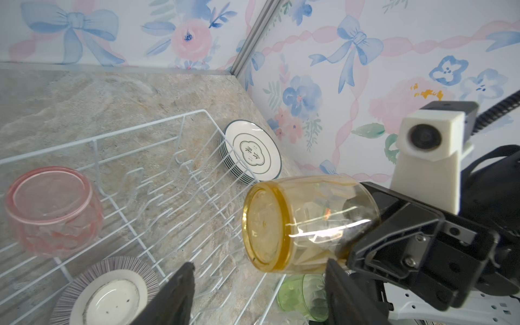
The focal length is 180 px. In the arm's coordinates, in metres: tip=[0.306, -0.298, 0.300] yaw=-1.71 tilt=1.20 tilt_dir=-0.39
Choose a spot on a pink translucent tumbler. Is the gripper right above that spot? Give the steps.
Pink translucent tumbler: pixel (53, 204)
Going straight down, the gripper lands at: (153, 303)
Gap right in the picture ≈ -0.139 m
Gap up in the picture ≈ 0.072 m
Picture right, in the arm's axes = (cos(yaw), sin(yaw)) = (cos(-1.71), sin(-1.71)) = (-0.139, -0.990)
Picture up, in the arm's axes = (-sin(yaw), cos(yaw)) = (0.990, -0.139)
Move = gap right * picture right + gap up * picture up = -0.139 * (-0.139, -0.990) + 0.072 * (0.990, -0.139) = (0.091, 0.128) m
Goal = tip + move = (0.306, -0.298) + (0.091, 0.128) = (0.397, -0.170) m
Length of the move = sqrt(0.091^2 + 0.128^2) = 0.157 m
Lined up (within 0.02 m)? 0.157 >= 0.02, so no
